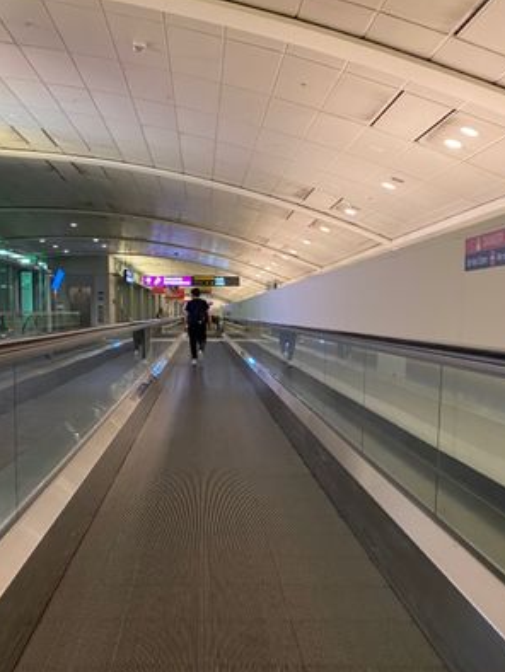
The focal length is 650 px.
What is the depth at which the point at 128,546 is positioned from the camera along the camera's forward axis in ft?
11.0

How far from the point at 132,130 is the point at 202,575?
1496cm

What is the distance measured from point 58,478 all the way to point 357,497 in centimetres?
174

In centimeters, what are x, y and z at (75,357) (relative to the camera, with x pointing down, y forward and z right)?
(18, 513, -140)

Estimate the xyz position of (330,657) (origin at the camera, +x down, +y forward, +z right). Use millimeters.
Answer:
(1205, 2346, 292)

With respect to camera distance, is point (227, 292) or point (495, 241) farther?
point (227, 292)

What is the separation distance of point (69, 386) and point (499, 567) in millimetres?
3299

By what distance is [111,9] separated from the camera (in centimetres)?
1035

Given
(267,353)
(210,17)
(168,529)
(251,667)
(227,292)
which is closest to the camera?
(251,667)

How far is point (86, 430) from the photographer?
495 cm

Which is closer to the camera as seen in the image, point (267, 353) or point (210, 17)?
point (210, 17)

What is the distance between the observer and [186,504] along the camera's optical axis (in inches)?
162

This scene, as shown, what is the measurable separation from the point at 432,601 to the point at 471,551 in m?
0.26

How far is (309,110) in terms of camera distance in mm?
14061

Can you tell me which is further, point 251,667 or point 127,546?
point 127,546

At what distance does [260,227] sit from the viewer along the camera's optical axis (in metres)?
29.7

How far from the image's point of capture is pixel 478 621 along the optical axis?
2134 millimetres

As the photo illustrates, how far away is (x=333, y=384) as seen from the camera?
20.8ft

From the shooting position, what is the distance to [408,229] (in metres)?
22.6

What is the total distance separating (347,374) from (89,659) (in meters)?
4.12

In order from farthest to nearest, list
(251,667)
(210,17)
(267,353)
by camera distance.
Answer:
(267,353), (210,17), (251,667)

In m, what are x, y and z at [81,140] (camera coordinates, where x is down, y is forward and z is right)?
(-5.02, 17.39, -4.47)

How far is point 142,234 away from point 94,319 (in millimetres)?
6710
